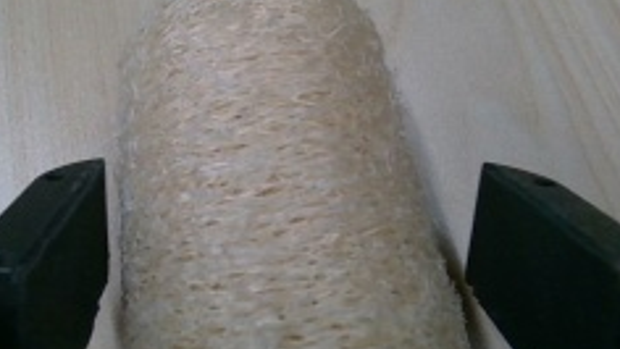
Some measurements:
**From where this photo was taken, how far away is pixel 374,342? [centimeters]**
6.4 centimetres

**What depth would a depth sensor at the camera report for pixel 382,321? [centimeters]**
6.6 centimetres

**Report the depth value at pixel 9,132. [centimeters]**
11.8 centimetres

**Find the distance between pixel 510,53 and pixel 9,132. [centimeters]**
11.4 centimetres

